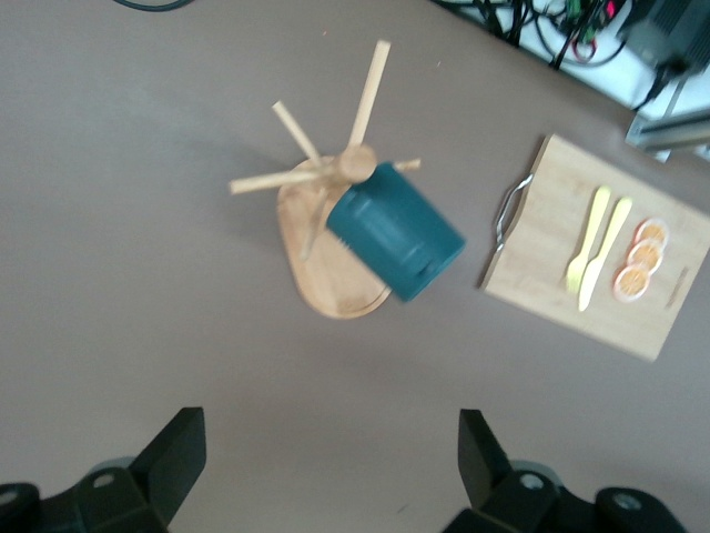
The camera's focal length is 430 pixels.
Query: The point at (203, 198) closer than the cup near (394, 232)? (yes/no)
Result: No.
Query: Of the point at (578, 370) and the point at (389, 124), which is a longer way from the camera?
Result: point at (578, 370)
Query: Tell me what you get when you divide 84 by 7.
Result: It's 12.
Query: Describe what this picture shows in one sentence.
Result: Two black gripper fingers point at a grey surface holding a teal cup on a wooden stand with pegs and a board with a yellow fork, a yellow knife and orange slices, with electronics and cables in the top corner.
Query: Is the point at (520, 117) further away from the camera than the point at (671, 330)? (yes/no)
Result: No.
Query: Please tell me the depth of the rack near (323, 281) as seen from the camera. (in millimeters) Just the number.
Result: 578
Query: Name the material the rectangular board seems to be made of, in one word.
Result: Wood
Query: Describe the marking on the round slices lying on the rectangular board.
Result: They have orange segments radiating from the centre, surrounded by a pale ring, like citrus slices.
